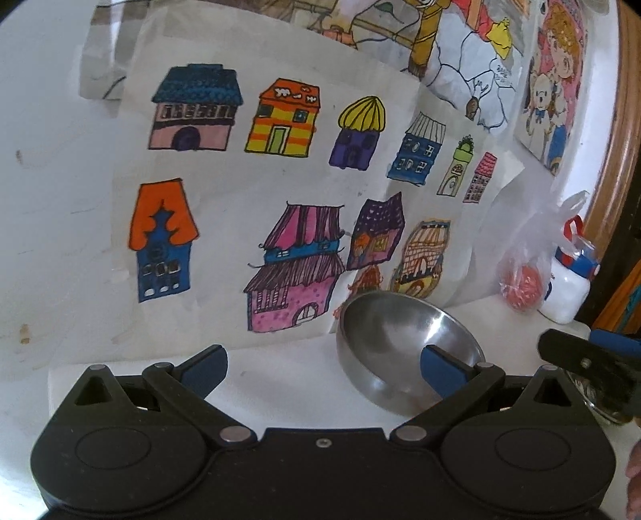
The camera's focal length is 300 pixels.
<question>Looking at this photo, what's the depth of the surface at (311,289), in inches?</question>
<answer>around 9.5 inches</answer>
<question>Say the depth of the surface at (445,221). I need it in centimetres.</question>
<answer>around 28.7 centimetres</answer>
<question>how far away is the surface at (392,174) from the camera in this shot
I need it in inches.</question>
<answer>around 8.5 inches</answer>
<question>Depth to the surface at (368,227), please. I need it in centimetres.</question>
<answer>around 23.3 centimetres</answer>
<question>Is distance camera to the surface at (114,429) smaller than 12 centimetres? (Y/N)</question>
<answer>Y</answer>
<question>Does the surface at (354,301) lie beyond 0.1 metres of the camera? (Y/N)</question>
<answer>Y</answer>
